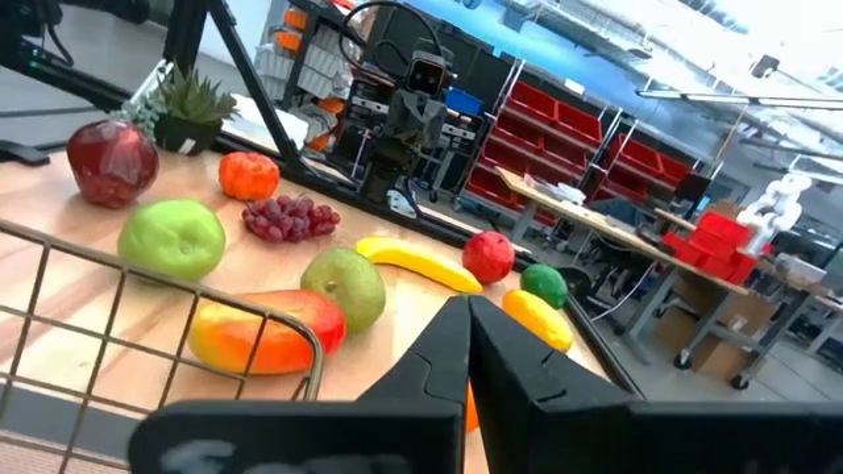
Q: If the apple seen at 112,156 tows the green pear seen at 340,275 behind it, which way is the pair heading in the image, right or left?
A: left
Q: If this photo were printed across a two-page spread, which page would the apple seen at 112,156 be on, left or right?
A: left
